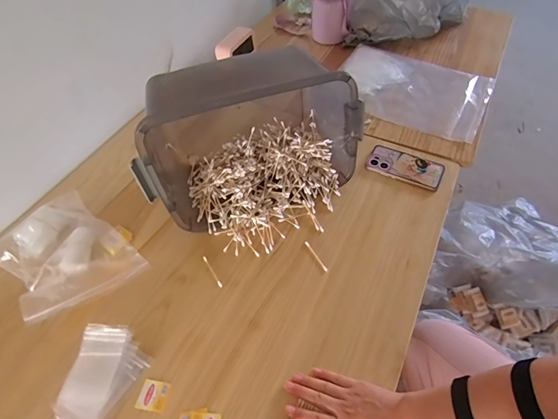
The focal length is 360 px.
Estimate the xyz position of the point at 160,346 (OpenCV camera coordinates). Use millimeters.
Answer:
(-183, 215, 582)

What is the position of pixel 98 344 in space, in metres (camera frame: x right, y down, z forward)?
(-0.276, 0.208, 0.584)

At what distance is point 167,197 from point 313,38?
81.0 centimetres

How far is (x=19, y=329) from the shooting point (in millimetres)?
616

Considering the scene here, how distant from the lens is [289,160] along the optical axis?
745 mm

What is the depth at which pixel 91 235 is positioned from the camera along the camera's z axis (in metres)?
0.689

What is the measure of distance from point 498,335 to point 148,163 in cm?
93.0

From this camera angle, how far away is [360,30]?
1.105 metres

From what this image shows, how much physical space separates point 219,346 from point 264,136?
0.426 metres

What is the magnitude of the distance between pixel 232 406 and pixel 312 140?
524 mm

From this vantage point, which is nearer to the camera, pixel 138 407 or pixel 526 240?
pixel 138 407

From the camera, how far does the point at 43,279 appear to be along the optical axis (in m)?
0.645

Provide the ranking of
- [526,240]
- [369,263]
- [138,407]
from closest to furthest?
[138,407] → [369,263] → [526,240]

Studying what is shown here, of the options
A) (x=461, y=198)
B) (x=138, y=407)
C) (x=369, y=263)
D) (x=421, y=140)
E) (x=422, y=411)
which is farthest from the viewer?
(x=461, y=198)

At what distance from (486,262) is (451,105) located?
0.440 m

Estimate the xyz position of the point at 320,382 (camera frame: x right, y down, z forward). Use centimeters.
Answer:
(6.1, 25.3, 51.5)

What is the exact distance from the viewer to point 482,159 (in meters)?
1.375

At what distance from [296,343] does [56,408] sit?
349 mm

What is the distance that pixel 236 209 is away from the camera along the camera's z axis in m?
0.706

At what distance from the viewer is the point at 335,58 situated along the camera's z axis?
3.784 ft

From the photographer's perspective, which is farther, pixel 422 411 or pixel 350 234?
pixel 350 234

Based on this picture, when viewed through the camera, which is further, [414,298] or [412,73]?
[412,73]

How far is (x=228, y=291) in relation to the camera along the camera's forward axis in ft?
2.056
